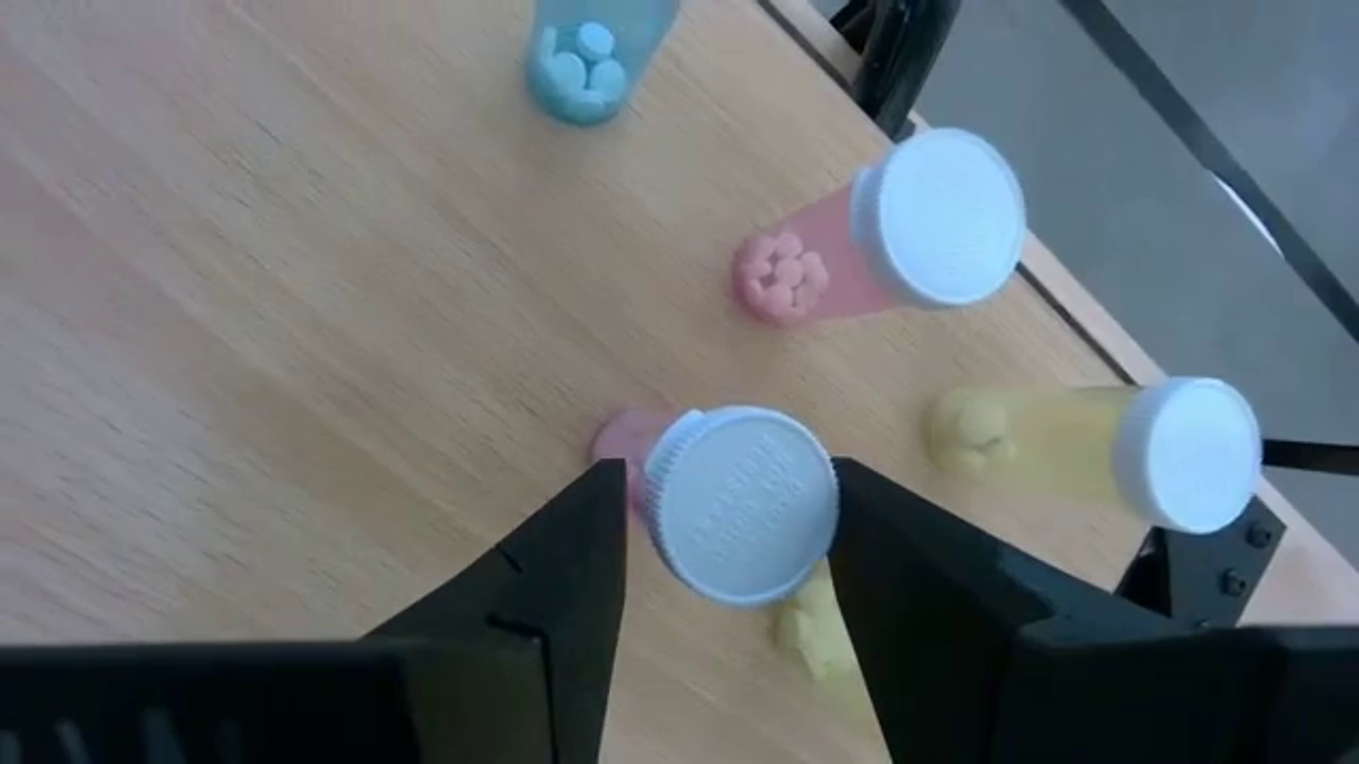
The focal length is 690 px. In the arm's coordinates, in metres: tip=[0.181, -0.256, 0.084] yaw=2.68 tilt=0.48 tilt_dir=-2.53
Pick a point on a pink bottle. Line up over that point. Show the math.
Pink bottle: at (731, 504)
Where the gripper would land: (741, 493)
Gap right in the image: about -0.007 m
Gap up in the image: about 0.001 m
Image right, in the arm's axes = (cos(yaw), sin(yaw)) = (cos(2.68), sin(2.68)) = (-0.895, 0.445)
Image up, in the arm's axes = (-sin(yaw), cos(yaw)) = (-0.445, -0.895)
Move = gap right * image right + gap up * image up = -0.007 * (-0.895, 0.445) + 0.001 * (-0.445, -0.895) = (0.006, -0.004) m
Target = tip + move = (0.181, -0.256) + (0.006, -0.004) = (0.187, -0.260) m
Distance to move = sqrt(0.006^2 + (-0.004)^2) = 0.007 m
Lined up already (within 0.02 m)? 0.007 < 0.02, so yes
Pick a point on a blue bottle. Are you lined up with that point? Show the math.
Blue bottle: at (585, 51)
Where the gripper would land: (741, 493)
Gap right in the image: about -0.023 m
Gap up in the image: about 0.086 m
Image right, in the arm's axes = (cos(yaw), sin(yaw)) = (cos(2.68), sin(2.68)) = (-0.895, 0.445)
Image up, in the arm's axes = (-sin(yaw), cos(yaw)) = (-0.445, -0.895)
Move = gap right * image right + gap up * image up = -0.023 * (-0.895, 0.445) + 0.086 * (-0.445, -0.895) = (-0.018, -0.087) m
Target = tip + move = (0.181, -0.256) + (-0.018, -0.087) = (0.163, -0.343) m
Distance to move = sqrt((-0.018)^2 + (-0.087)^2) = 0.089 m
Lined up (within 0.02 m)? 0.089 >= 0.02, so no
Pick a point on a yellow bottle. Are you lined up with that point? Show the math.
Yellow bottle: at (1105, 450)
Where the gripper would land: (741, 493)
Gap right in the image: about 0.066 m
Gap up in the image: about 0.007 m
Image right, in the arm's axes = (cos(yaw), sin(yaw)) = (cos(2.68), sin(2.68)) = (-0.895, 0.445)
Image up, in the arm's axes = (-sin(yaw), cos(yaw)) = (-0.445, -0.895)
Move = gap right * image right + gap up * image up = 0.066 * (-0.895, 0.445) + 0.007 * (-0.445, -0.895) = (-0.062, 0.023) m
Target = tip + move = (0.181, -0.256) + (-0.062, 0.023) = (0.119, -0.233) m
Distance to move = sqrt((-0.062)^2 + 0.023^2) = 0.066 m
Lined up (within 0.02 m)? 0.066 >= 0.02, so no
